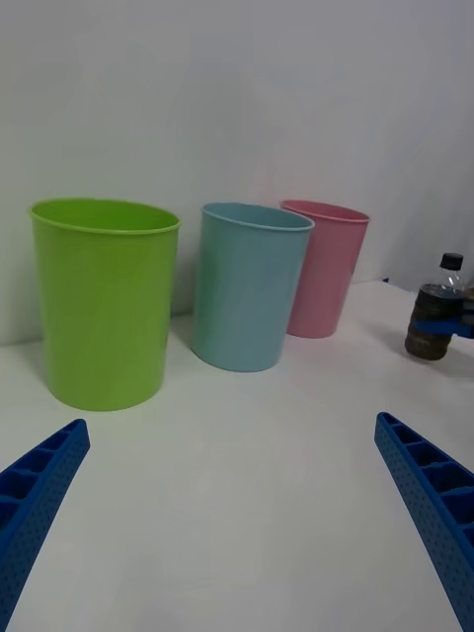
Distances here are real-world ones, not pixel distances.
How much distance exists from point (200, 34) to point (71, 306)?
396mm

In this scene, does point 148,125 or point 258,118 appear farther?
point 258,118

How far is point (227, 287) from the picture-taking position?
0.502m

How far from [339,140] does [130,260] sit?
54.4 centimetres

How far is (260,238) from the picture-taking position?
18.22 inches

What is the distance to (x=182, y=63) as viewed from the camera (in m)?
0.506

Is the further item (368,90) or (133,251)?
(368,90)

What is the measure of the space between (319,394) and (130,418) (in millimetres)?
248

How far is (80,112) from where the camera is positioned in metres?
0.464

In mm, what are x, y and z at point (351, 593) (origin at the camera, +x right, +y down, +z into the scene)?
(88, 211, 294)

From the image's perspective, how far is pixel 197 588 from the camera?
0.285 meters

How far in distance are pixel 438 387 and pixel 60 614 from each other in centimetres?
53.2

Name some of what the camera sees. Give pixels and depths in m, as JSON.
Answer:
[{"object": "held bottle", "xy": [428, 344], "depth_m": 0.631}]

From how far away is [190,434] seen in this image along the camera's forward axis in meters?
0.428

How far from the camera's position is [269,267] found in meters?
0.484

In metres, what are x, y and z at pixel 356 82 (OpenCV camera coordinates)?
(0.220, -0.428, 0.698)

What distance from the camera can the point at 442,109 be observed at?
0.882 m

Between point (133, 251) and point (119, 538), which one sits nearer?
point (119, 538)
